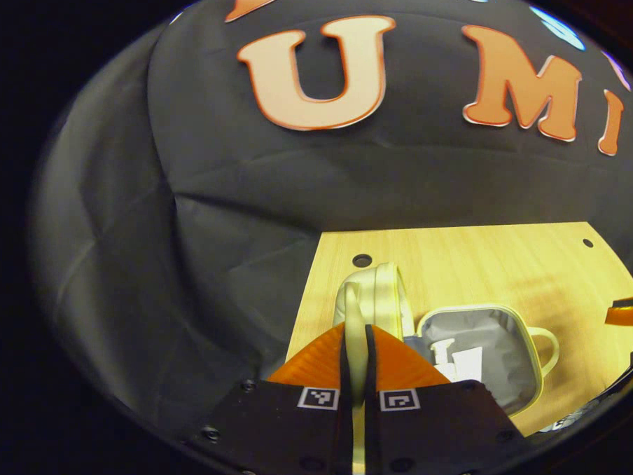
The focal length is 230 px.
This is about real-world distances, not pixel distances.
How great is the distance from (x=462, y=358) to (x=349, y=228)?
0.48m

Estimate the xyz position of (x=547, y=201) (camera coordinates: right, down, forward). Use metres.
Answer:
(0.684, -0.129, 0.392)

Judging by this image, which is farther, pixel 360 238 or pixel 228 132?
pixel 360 238

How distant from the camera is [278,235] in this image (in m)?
0.69

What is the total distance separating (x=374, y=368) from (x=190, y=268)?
732mm

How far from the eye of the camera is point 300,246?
2.329ft

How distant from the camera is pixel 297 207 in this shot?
58.5 centimetres

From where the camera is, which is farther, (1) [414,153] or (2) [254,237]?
(2) [254,237]

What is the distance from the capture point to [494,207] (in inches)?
18.63

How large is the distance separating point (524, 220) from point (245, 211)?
851 millimetres

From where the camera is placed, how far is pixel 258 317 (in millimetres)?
782

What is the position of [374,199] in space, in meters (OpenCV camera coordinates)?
(0.144, -0.109, 0.537)

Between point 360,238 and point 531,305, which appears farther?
point 360,238

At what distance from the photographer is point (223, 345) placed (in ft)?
2.44

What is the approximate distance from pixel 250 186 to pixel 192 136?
0.21 metres

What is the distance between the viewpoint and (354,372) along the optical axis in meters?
0.09

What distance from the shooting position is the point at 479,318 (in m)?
0.31
